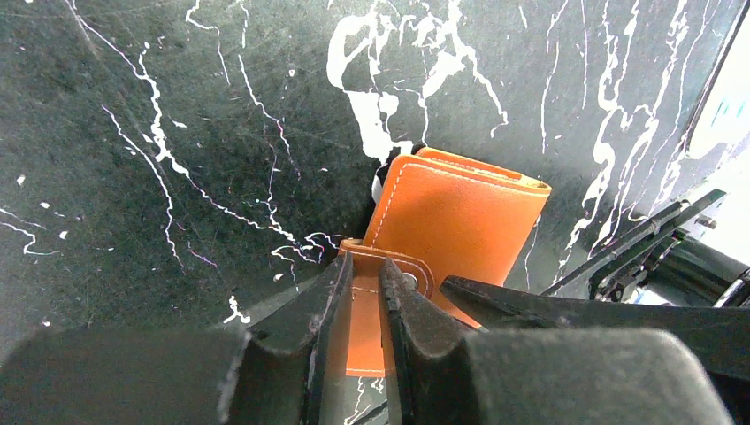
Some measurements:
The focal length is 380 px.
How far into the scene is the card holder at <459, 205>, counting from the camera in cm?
14.9 cm
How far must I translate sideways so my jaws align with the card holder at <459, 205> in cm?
3.8 cm right
